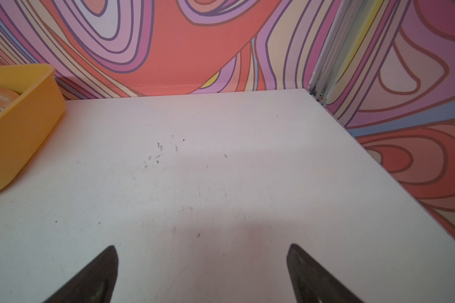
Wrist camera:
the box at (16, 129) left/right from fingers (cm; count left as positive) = 24
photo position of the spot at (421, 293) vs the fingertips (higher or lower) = lower
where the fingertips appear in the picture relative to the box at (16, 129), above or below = below
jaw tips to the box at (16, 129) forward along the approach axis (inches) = 6
